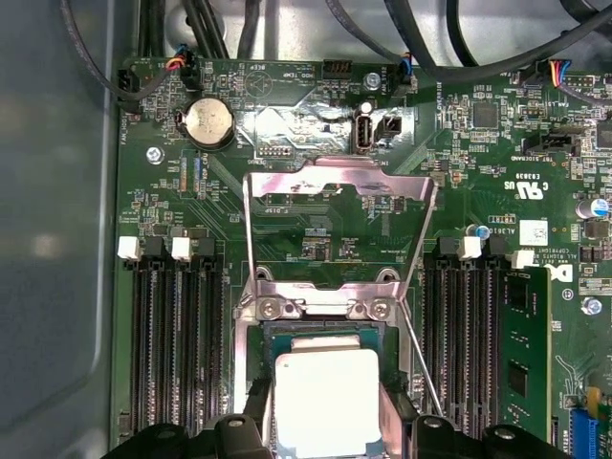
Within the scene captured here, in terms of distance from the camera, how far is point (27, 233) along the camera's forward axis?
11.1 centimetres

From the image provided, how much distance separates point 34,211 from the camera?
114 millimetres

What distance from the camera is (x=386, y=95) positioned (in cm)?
16.9

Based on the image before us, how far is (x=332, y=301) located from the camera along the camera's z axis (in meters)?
0.159

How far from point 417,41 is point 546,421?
14.4cm

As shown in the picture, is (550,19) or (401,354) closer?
(401,354)

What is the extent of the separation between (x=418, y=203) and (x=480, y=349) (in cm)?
6.9

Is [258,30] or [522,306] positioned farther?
[258,30]

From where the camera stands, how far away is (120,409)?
159mm

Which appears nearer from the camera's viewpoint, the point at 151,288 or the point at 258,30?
the point at 151,288

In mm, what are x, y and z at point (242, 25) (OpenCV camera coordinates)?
(-31, -103, 185)

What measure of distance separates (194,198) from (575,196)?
0.562ft

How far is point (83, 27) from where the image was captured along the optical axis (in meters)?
0.140

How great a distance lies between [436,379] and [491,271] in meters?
0.052

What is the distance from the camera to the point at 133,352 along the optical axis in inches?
6.24

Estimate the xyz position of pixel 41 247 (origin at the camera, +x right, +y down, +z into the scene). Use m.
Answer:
(-0.083, 0.004, 0.118)

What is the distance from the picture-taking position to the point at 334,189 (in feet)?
0.548
